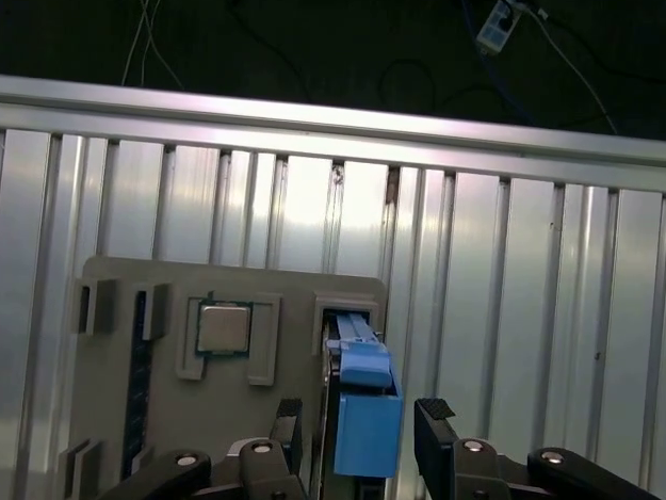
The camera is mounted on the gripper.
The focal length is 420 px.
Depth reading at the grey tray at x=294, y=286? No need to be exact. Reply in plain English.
The depth at the grey tray at x=294, y=286 is 29 centimeters.
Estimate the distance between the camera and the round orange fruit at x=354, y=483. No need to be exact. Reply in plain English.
I'd need a view that shows the round orange fruit, and this one doesn't.
